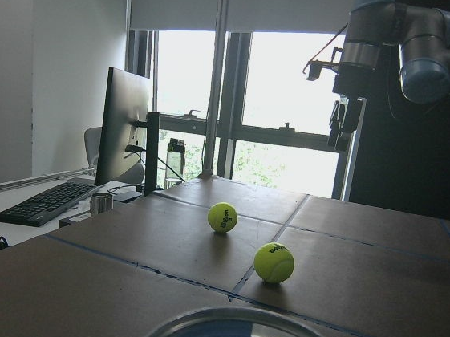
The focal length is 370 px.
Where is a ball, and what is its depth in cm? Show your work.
Location: (273, 261)
Edges: (253, 262), (293, 262)
Size in pixels = 293 - 253 = 40 px
Real size ≈ 6.6 cm
Depth = focal length · real size / size in pixels = 370 · 6.6 / 40 = 61.0 cm
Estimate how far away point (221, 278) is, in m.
0.636
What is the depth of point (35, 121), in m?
2.250
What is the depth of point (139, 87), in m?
1.283
